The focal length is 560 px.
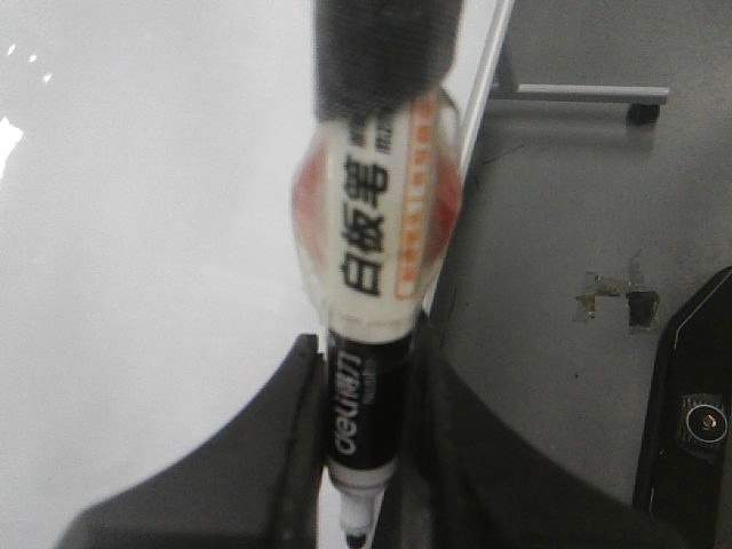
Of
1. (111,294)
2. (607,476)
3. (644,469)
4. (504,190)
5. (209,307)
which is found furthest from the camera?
(504,190)

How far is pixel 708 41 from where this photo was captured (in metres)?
1.10

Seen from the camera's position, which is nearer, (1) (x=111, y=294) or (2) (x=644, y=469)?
(1) (x=111, y=294)

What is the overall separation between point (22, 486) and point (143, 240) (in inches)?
5.60

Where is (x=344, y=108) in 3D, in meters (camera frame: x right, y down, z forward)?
(-0.003, -0.018, 0.072)

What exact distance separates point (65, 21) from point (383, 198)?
310mm

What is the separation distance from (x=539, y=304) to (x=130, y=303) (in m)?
0.87

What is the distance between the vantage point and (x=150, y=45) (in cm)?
33.4

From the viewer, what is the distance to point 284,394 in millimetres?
93

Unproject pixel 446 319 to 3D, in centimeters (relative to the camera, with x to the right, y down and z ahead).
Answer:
(15.9, 14.1, 111.8)

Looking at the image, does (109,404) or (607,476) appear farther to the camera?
(607,476)

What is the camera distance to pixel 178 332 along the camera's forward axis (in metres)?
0.34

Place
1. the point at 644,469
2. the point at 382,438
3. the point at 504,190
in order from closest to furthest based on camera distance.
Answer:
the point at 382,438 → the point at 644,469 → the point at 504,190

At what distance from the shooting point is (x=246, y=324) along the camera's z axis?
0.36m

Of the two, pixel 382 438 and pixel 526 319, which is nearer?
pixel 382 438

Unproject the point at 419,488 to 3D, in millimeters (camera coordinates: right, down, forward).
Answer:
(8, 36, 84)

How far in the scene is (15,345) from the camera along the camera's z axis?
0.29 metres

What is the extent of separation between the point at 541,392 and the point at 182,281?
82.9cm

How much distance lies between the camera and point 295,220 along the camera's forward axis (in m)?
0.10

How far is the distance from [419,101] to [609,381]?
102.4 centimetres

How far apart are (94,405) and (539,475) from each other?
0.995 ft

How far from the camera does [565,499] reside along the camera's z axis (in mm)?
64

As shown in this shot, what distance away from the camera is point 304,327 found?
38.6cm
